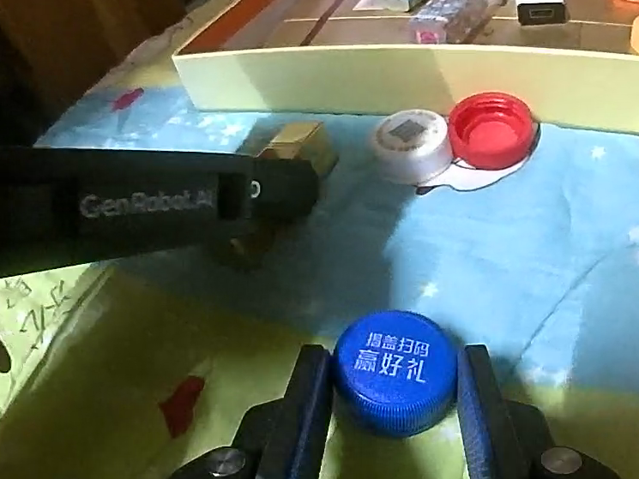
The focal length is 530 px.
**Question:** 6 cm wide hole, the blue bottle cap at (395, 372) pass or not
Answer in JSON.
**Answer:** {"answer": true}

**Question:** What's the distance to the blue bottle cap at (395, 372) from the camera position? [centimeters] Answer in JSON.
**Answer:** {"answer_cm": 11.5}

